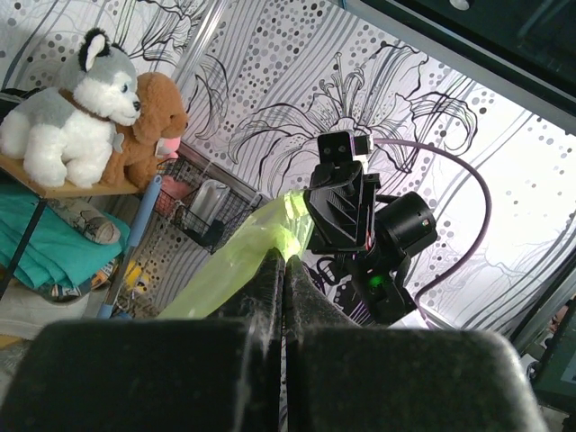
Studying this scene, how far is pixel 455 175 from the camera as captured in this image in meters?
0.80

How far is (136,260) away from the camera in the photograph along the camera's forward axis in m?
1.05

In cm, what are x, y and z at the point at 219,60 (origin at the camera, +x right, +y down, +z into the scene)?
(-18.4, -42.7, 92.7)

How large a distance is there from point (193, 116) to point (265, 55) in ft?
0.83

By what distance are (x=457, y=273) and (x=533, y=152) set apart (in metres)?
0.31

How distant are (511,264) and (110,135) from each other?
0.86 m

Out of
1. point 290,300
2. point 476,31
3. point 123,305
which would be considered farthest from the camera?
point 476,31

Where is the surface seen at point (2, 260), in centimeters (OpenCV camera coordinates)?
(-44.3, 6.1, 53.6)

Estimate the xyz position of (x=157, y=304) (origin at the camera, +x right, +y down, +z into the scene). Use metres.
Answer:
(-0.391, 0.250, 1.047)

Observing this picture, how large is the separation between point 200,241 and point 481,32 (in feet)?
11.36

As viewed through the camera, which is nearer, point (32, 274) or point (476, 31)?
point (32, 274)

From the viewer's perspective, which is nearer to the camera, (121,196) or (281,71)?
(281,71)

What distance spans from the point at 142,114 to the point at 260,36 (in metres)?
0.44

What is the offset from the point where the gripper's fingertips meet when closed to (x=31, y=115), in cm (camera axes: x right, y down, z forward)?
(-37.8, -17.1, 36.1)

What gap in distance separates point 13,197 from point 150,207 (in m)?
0.23

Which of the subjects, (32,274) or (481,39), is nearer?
(32,274)

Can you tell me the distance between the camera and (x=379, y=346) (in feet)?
0.11

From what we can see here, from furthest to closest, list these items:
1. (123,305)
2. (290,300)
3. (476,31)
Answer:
1. (476,31)
2. (123,305)
3. (290,300)

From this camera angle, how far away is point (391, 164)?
83.3cm

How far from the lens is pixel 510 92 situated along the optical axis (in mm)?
3374

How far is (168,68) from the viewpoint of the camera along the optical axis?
35.63 inches

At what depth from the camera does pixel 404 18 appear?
3.41m

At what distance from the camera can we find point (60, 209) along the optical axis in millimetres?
651

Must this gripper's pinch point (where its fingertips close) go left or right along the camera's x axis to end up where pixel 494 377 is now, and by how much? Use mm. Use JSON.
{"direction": "right", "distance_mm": 21}

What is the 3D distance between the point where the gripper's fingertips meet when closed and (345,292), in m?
0.77

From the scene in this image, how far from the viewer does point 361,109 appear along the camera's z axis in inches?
33.11

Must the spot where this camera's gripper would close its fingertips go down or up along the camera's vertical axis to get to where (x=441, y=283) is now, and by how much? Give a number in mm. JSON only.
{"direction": "down", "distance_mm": 133}
